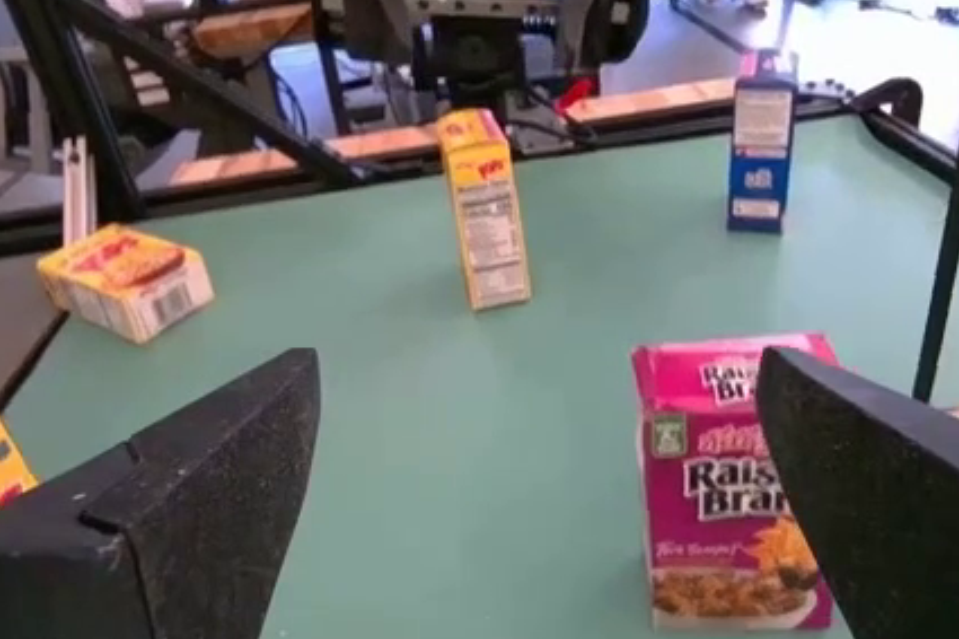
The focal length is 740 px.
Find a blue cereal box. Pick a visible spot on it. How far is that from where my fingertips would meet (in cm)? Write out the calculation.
Where the fingertips would meet: at (559, 391), depth ≈ 10.9 cm
Blue cereal box: at (759, 168), depth ≈ 55.3 cm
Forward = object depth − fingertip depth = 55.3 − 10.9 = 44.4 cm
Right of the fingertips ≈ 19.5 cm
Down from the fingertips ≈ -9.3 cm
Total distance = √(forward² + right² + down²) = √(44.4² + 19.5² + (-9.3)²) = 49.4 cm
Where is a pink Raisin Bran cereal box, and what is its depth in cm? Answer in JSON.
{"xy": [734, 579], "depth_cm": 29.2}
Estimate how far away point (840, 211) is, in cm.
59.5
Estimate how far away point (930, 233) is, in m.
0.55
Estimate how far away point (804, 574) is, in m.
0.29
